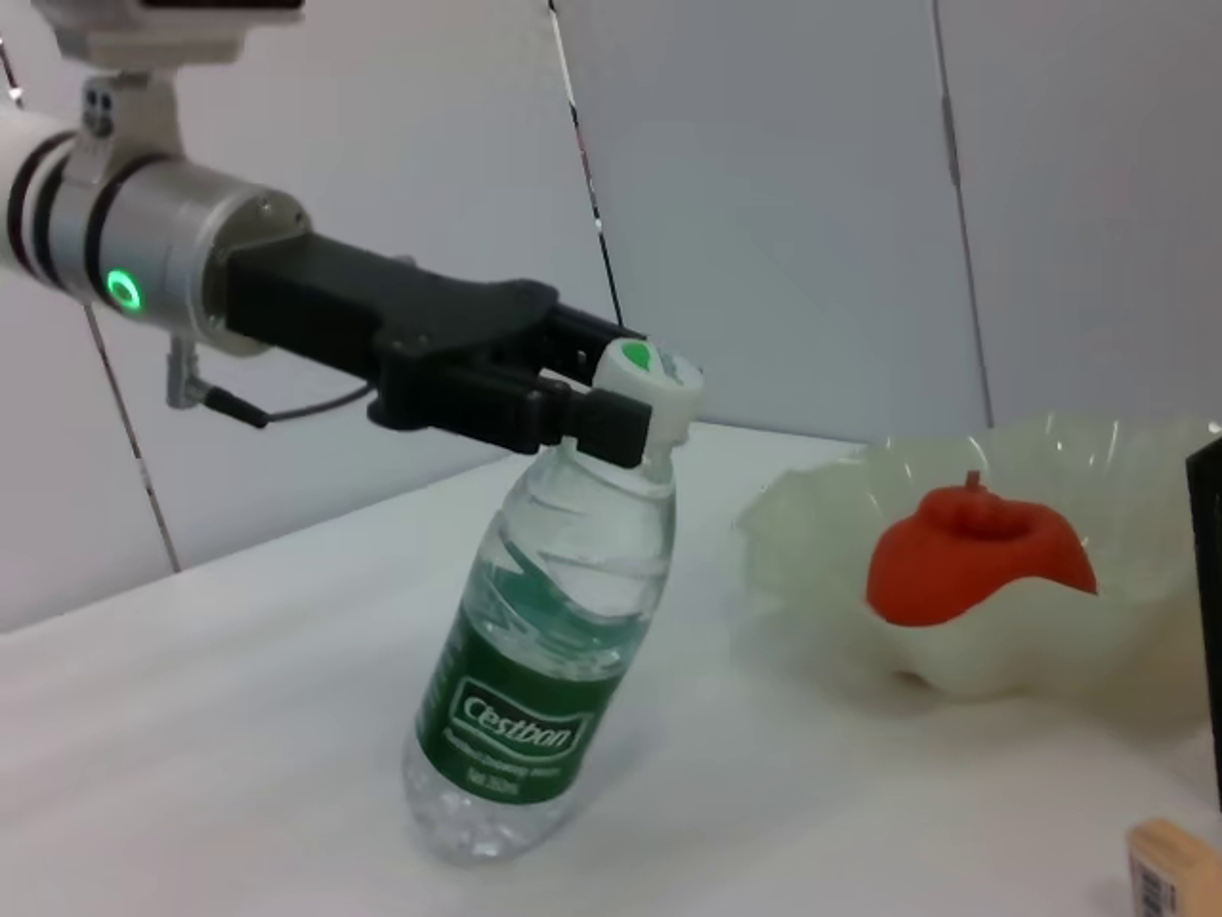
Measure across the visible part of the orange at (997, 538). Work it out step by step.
Physical span ≈ 7.8 cm
Edge pixels: (868, 565), (1070, 524)
Apparent span = √((1070 − 868)² + (565 − 524)²) = 206 px
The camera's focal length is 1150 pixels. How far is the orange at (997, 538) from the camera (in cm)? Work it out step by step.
Distance = focal length × physical span / apparent span = 1150 × 7.8 / 206 = 43.5 cm
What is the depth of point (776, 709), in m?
0.457
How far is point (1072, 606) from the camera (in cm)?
37.4
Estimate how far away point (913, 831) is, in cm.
36.1
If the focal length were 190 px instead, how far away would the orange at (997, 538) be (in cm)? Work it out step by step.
Distance = focal length × physical span / apparent span = 190 × 7.8 / 206 = 7.2 cm
